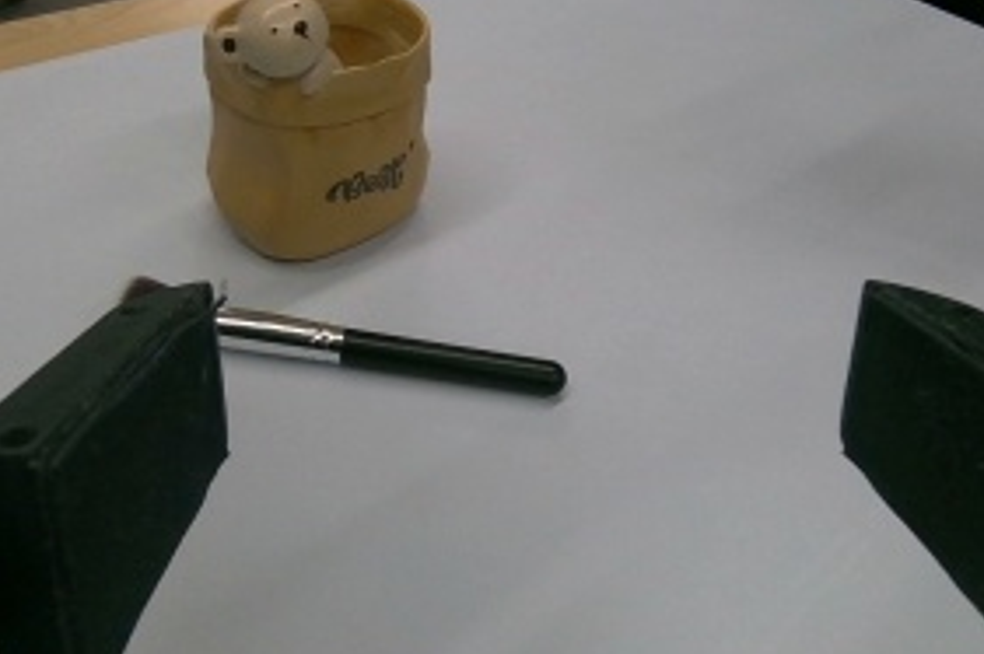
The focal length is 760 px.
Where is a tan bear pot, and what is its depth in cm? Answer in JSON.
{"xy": [316, 159], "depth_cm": 25.7}
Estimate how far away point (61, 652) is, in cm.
6.5
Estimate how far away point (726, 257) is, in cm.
31.1
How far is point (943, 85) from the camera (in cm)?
43.7
